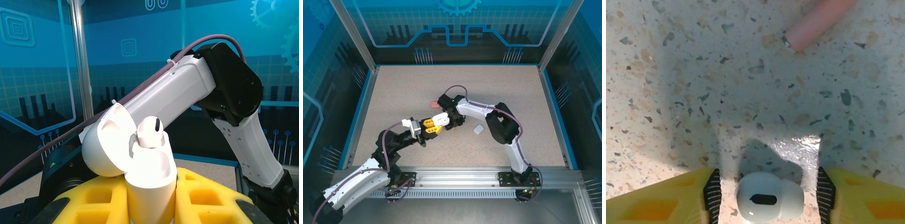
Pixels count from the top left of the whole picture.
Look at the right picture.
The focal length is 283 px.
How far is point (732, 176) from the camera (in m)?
0.10
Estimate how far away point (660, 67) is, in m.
0.09
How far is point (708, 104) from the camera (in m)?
0.09
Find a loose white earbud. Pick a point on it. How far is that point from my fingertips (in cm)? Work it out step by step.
Where the fingertips would meet: at (768, 181), depth ≈ 9.3 cm
Loose white earbud: at (768, 199), depth ≈ 8.3 cm
Ahead = object depth − fingertip depth = 8.3 − 9.3 = -1.0 cm
Right of the fingertips ≈ 0.0 cm
Down from the fingertips ≈ 0.2 cm
Straight-line distance = √(ahead² + right² + down²) = √((-1.0)² + 0.0² + 0.2²) = 1.0 cm
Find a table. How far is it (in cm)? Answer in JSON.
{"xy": [618, 45], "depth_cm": 8.4}
